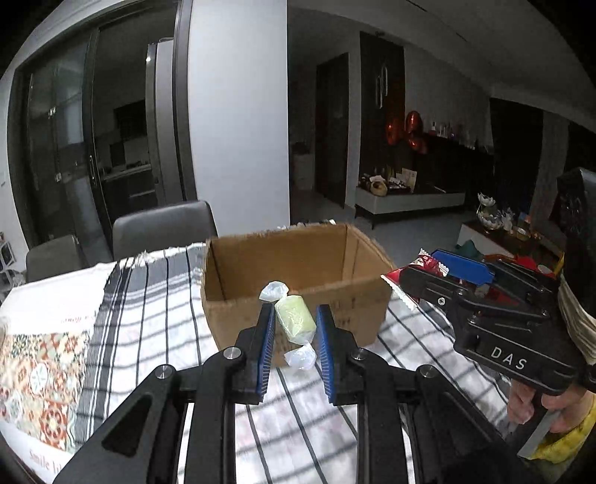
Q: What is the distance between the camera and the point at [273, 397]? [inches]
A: 10.4 inches
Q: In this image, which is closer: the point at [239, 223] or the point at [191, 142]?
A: the point at [191, 142]
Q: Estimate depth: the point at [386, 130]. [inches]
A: 86.5 inches
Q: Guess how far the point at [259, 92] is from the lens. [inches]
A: 42.4 inches
